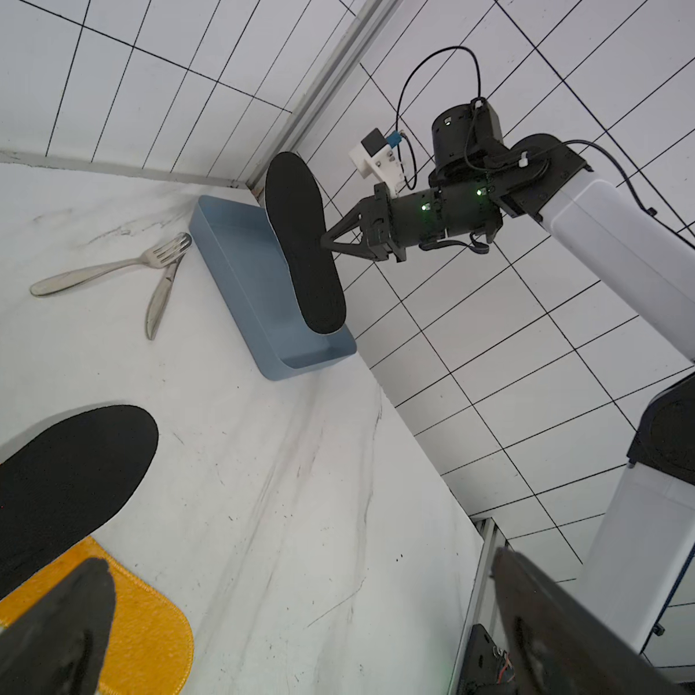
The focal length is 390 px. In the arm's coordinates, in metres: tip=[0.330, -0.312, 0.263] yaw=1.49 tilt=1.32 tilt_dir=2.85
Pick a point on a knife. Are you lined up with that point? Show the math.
Knife: pixel (159, 300)
Spot straight below the gripper: (33, 683)
Offset right in the image ≈ -0.007 m, after correcting for the viewing angle (in raw pixels, the point is right of the landing spot)
Offset up in the image ≈ 0.320 m
Image right, in the arm's axes = (cos(yaw), sin(yaw)) = (cos(1.49), sin(1.49)) = (0.081, 0.997)
Image up, in the arm's axes = (-sin(yaw), cos(yaw)) = (-0.997, 0.081)
Move = offset right × image right + offset up × image up = -0.007 × (0.081, 0.997) + 0.320 × (-0.997, 0.081) = (-0.320, 0.019) m
New position = tip + move = (0.330, -0.312) + (-0.320, 0.019) = (0.010, -0.293) m
Length of the move = √((-0.320)² + 0.019²) = 0.321 m
Lined up (within 0.02 m)? 0.321 ≥ 0.02, so no
